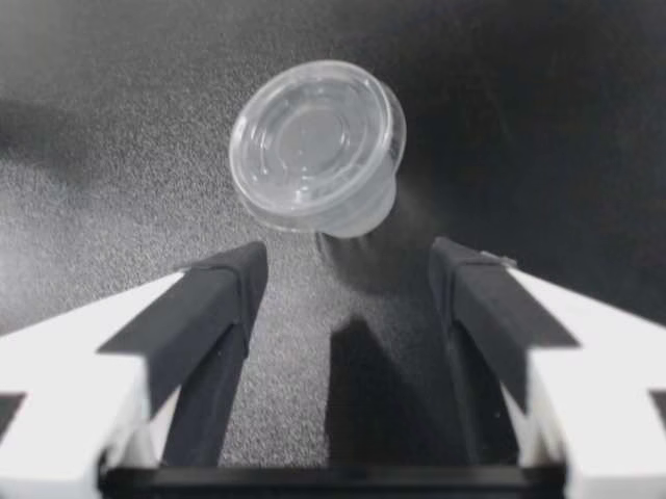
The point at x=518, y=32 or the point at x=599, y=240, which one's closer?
point at x=599, y=240
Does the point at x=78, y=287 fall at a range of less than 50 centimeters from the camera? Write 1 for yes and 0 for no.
1
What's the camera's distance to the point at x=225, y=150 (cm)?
21.3
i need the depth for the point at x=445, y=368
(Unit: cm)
16.2
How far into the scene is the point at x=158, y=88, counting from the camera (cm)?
23.4
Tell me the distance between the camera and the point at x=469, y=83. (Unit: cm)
19.0
